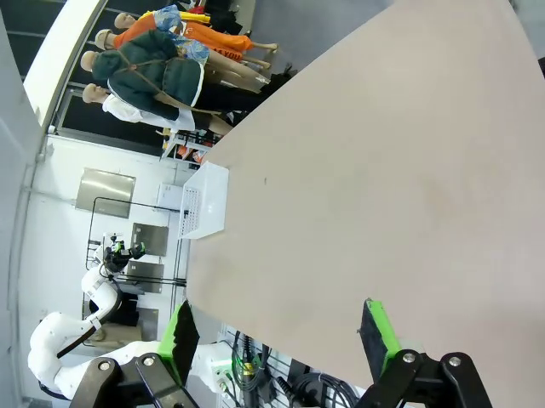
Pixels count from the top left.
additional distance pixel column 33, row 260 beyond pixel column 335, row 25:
3 feet
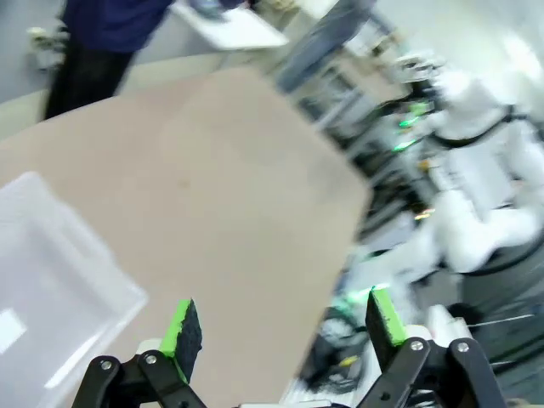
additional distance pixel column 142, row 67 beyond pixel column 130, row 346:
4 feet
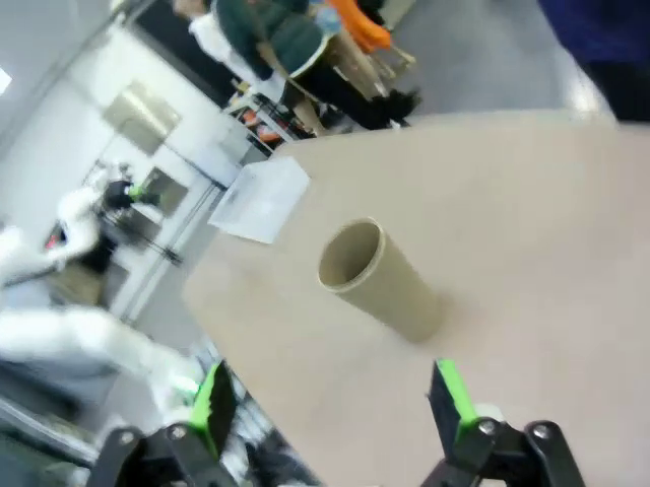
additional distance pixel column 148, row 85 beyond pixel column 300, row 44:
6 feet
